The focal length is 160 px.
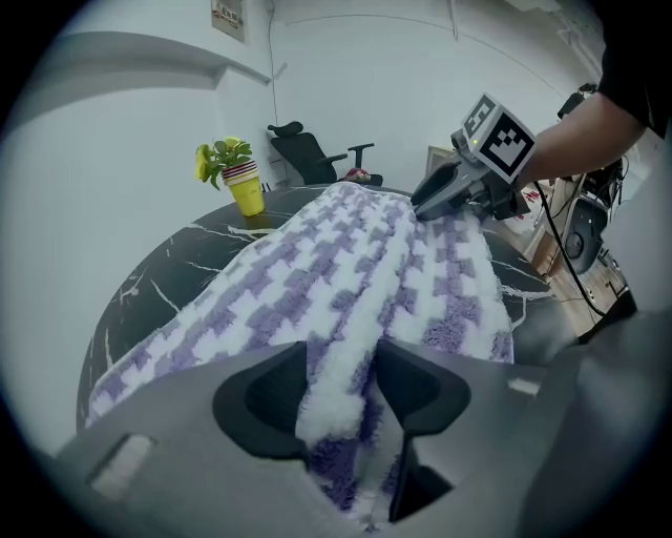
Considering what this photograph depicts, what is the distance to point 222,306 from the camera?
0.442 ft

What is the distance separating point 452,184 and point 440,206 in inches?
1.35

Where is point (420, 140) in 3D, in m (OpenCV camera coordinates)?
(0.848, -1.304, 1.295)

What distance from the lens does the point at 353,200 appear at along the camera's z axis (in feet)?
0.923

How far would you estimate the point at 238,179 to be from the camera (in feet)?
0.784

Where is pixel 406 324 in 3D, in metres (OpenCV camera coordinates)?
(0.053, 0.046, 0.115)

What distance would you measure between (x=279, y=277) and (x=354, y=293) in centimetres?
7.7

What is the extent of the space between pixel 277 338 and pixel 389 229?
182 mm

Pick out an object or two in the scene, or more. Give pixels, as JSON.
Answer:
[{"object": "wall sign", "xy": [227, 19]}]

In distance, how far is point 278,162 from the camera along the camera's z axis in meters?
1.306

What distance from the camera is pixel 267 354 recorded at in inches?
2.67

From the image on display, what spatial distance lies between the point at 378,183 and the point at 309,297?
1.304 m

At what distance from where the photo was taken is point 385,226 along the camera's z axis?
0.693ft

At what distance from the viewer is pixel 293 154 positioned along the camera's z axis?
43.64 inches

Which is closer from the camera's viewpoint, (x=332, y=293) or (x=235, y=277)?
(x=332, y=293)

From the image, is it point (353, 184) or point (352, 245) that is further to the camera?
point (353, 184)

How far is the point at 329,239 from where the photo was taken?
0.199 metres

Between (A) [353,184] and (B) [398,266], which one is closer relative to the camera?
(B) [398,266]
